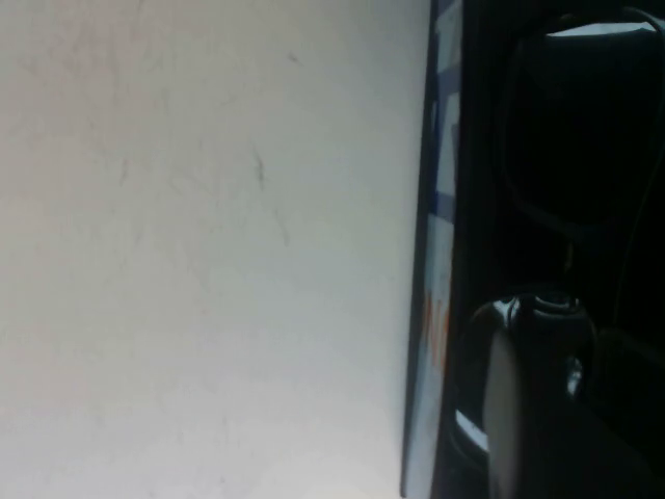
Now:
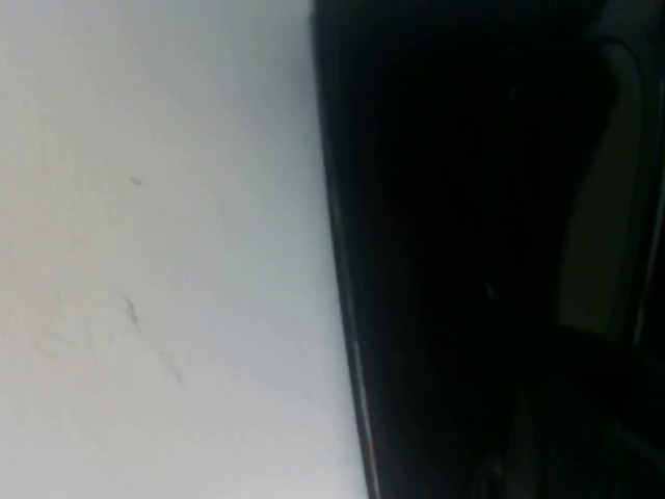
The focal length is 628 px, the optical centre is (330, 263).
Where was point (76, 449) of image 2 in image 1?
[172, 278]
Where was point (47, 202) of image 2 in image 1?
[201, 50]
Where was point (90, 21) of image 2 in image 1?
out of view
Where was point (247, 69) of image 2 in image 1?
out of view
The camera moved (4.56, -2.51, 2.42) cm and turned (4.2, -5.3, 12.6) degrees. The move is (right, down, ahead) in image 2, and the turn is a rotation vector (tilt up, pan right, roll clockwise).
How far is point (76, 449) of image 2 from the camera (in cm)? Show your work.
Same point in image 1: (172, 278)
Lens distortion: small
Corrected for the turn = (172, 278) rotated by (-4.2, 5.3, -12.6) degrees = (243, 351)
Parallax in x = 243 - 76 = 167 px
Pixels from centre = 243 - 330 = -87 px
Depth = (focal length × move right - pixels from centre × move ahead) / parallax = (628 × 4.56 - (-87) × 2.42) / 167 = (2863.68 - (-210.54)) / 167 = 3074.22 / 167 = 18.4 cm
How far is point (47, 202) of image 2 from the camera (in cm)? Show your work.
Same point in image 1: (201, 50)
Lens distortion: small
Corrected for the turn = (201, 50) rotated by (-4.2, 5.3, -12.6) degrees = (226, 129)
Parallax in x = 226 - 47 = 179 px
Pixels from centre = 226 - 330 = -104 px
Depth = (focal length × move right - pixels from centre × move ahead) / parallax = (628 × 4.56 - (-104) × 2.42) / 179 = (2863.68 - (-251.68)) / 179 = 3115.36 / 179 = 17.4 cm
